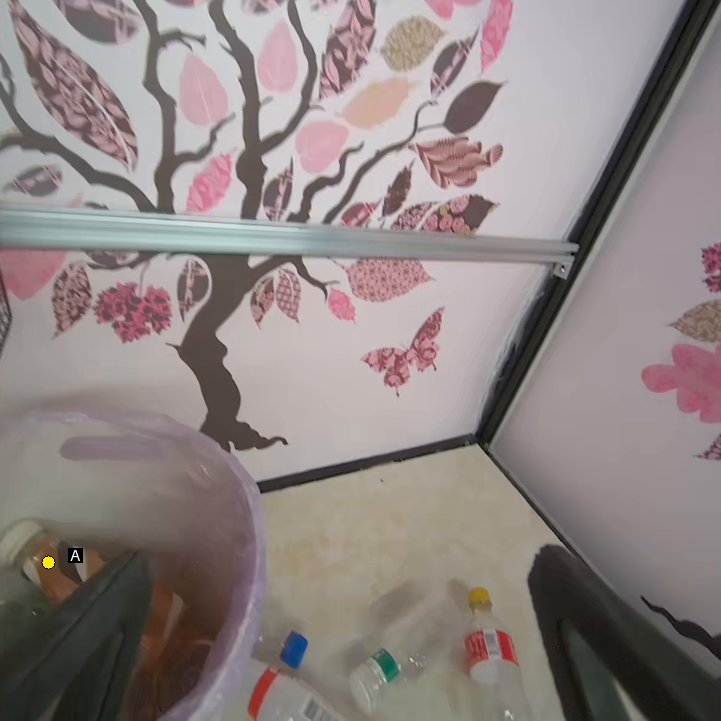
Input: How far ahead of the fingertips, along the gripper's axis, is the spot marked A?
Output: 172 mm
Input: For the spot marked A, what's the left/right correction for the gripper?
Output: 247 mm to the left
